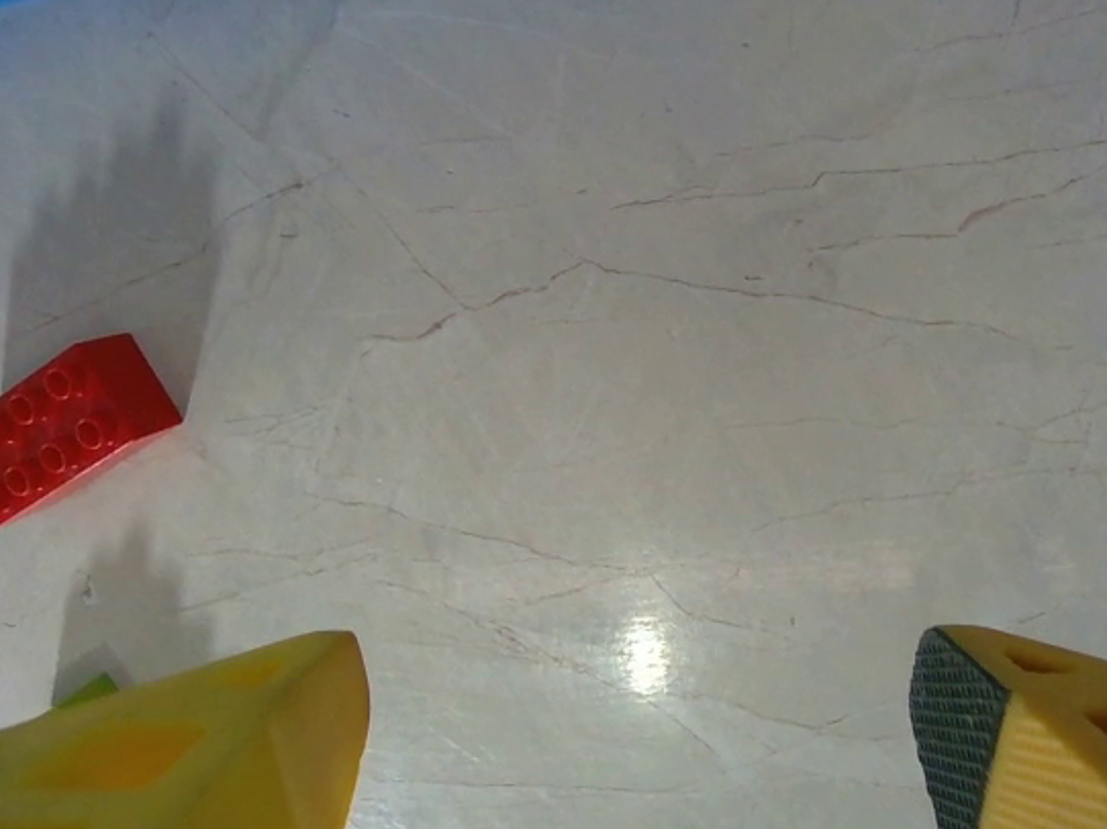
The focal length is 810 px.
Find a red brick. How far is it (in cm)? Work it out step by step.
Pixel: (70, 425)
Endpoints: (31, 376), (85, 469)
Size in the image = √((85 − 31)² + (469 − 376)²) = 108 px
Physical size ≈ 3.0 cm
Distance = focal length × physical size / size in the image = 810 × 3.0 / 108 = 22.5 cm
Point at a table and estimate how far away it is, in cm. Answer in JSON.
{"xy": [701, 386], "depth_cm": 20.6}
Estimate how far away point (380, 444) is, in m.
0.229
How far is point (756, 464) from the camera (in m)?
0.207
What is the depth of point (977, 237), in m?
0.185
